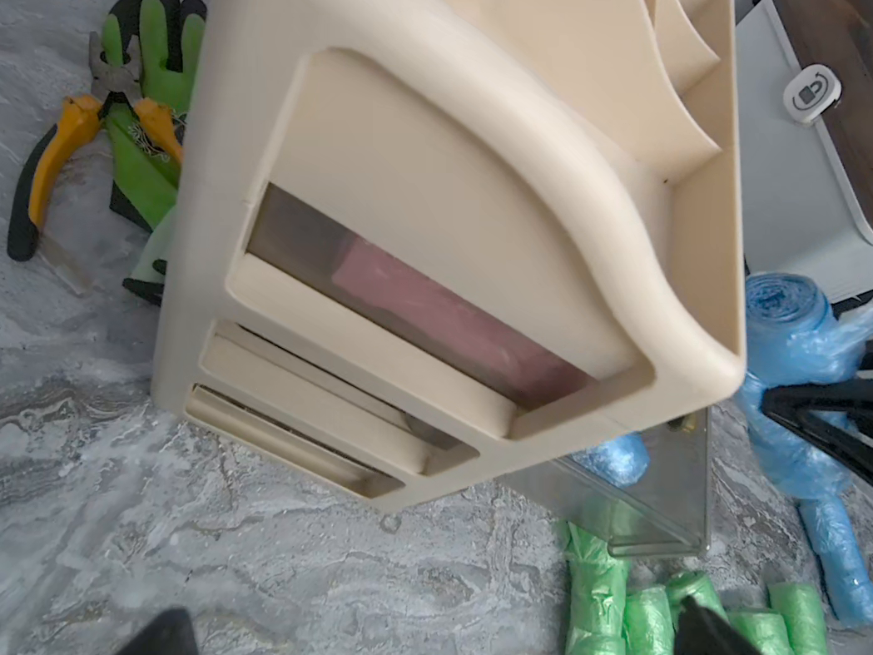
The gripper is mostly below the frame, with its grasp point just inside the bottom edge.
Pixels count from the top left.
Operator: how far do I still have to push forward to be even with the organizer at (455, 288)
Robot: The organizer at (455, 288) is 8.6 centimetres ahead.
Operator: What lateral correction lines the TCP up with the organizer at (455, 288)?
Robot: Roughly 0.4 centimetres right for the organizer at (455, 288).
